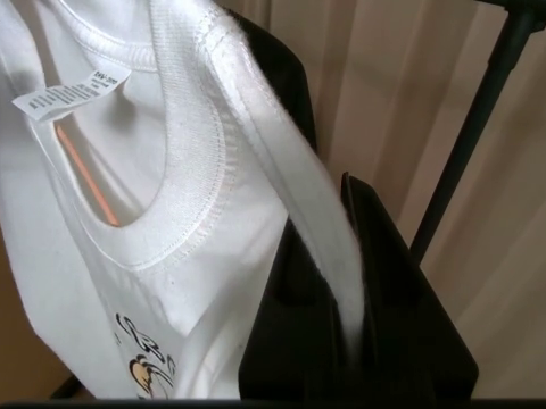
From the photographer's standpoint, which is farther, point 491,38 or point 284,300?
point 491,38

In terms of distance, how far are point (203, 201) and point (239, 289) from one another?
0.042 metres

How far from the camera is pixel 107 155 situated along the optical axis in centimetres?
22.1

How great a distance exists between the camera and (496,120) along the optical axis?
635 millimetres

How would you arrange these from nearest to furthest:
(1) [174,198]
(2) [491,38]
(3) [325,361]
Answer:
(3) [325,361], (1) [174,198], (2) [491,38]

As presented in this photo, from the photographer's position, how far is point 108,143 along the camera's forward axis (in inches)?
8.66

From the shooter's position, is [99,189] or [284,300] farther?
[99,189]

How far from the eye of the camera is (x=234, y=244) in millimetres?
159

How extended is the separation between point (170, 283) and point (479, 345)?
108.2 cm

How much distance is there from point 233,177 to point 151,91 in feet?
0.272

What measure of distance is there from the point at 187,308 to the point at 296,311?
120mm

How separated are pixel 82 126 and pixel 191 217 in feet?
0.355

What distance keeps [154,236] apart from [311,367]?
0.440 feet

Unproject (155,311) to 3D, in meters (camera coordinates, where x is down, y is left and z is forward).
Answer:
(0.059, 0.064, 0.207)

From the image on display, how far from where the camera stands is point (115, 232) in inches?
8.22

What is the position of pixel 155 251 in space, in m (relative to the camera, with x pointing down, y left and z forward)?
(0.023, 0.058, 0.188)

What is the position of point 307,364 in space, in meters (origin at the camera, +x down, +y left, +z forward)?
(0.031, -0.007, 0.069)

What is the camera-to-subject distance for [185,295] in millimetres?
184

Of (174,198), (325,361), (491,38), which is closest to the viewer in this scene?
(325,361)

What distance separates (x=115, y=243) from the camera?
0.211 m

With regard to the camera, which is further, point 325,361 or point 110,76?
point 110,76

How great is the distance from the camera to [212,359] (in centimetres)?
17.4

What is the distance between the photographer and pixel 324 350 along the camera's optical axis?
0.071 m
